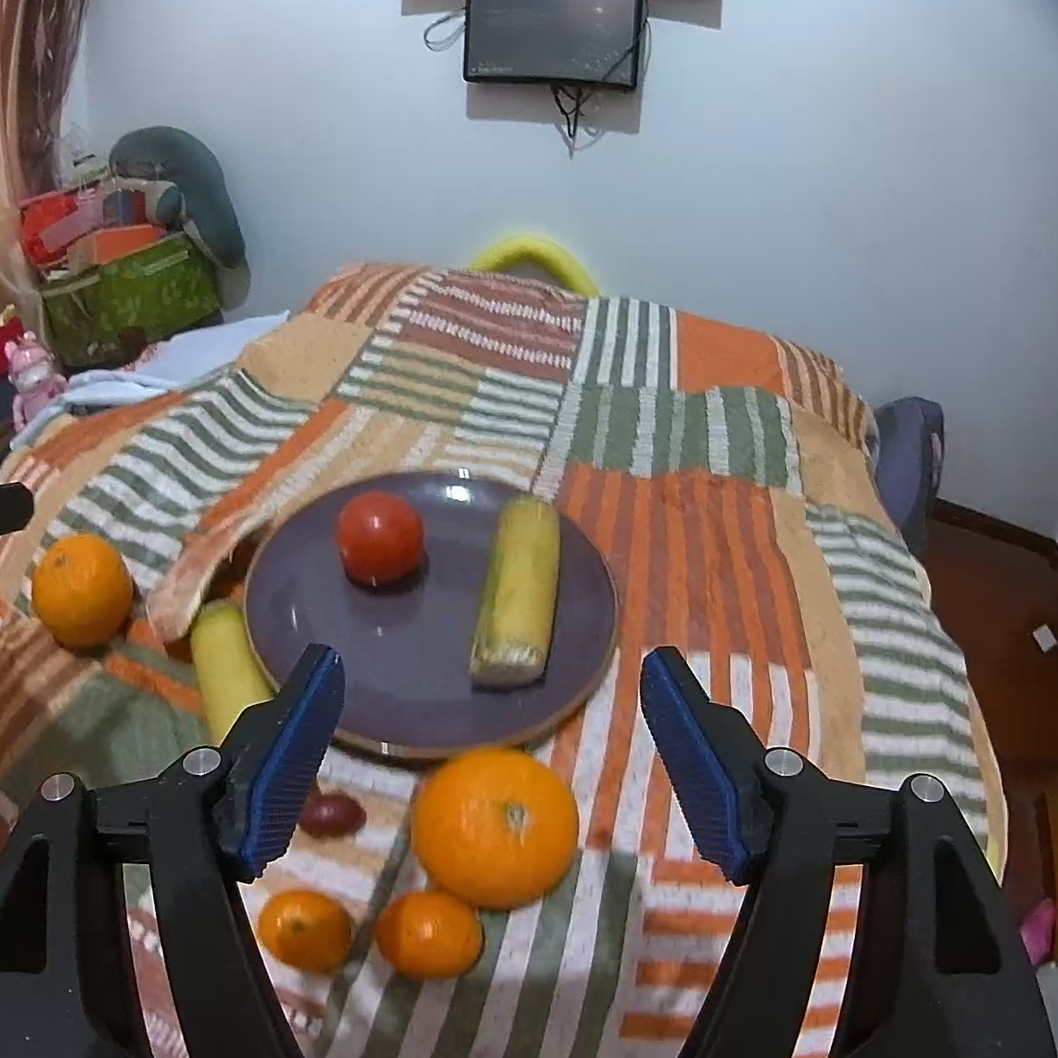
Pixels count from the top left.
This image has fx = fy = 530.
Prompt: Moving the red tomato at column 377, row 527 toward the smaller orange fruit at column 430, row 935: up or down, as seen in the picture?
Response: down

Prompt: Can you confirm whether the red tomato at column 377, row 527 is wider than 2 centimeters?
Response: yes

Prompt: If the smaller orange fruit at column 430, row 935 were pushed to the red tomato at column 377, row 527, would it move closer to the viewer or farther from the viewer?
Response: farther

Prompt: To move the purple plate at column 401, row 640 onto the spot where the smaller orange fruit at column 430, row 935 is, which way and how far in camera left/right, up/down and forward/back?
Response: right by 2.4 centimeters, down by 7.8 centimeters, back by 12.4 centimeters

